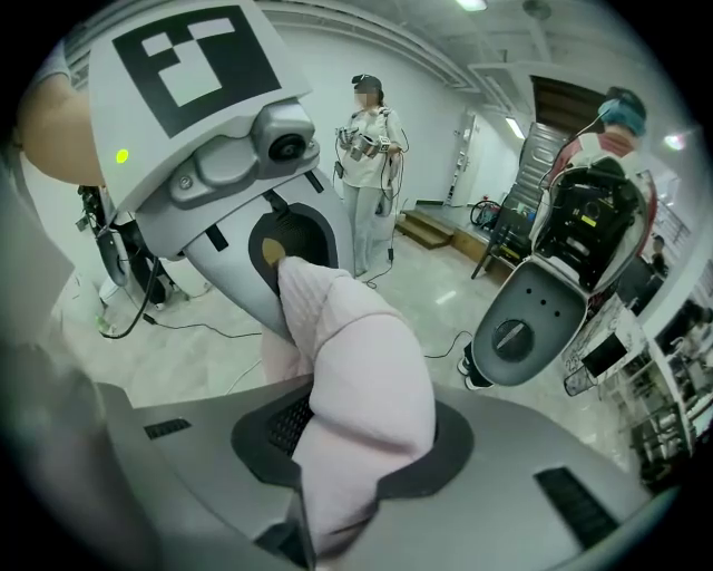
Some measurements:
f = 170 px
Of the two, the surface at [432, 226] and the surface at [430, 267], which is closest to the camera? The surface at [430, 267].
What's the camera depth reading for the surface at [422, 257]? 1.97 m.
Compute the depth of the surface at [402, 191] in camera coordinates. 2.44 m.
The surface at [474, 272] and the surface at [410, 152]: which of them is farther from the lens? The surface at [410, 152].
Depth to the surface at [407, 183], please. 2.38 m.
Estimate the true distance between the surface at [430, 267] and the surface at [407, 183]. 1.58 m.
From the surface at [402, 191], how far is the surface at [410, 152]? 0.62 m.
